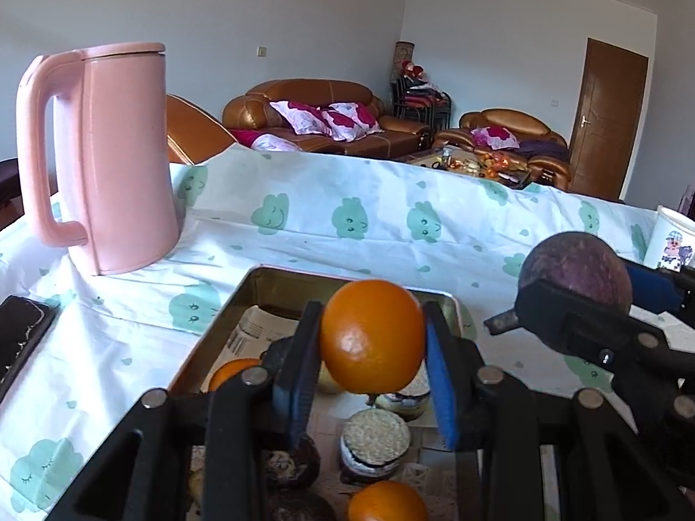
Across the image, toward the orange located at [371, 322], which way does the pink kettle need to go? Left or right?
right
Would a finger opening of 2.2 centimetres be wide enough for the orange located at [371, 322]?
no
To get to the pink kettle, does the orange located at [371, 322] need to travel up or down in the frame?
up
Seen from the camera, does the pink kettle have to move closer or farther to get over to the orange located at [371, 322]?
closer
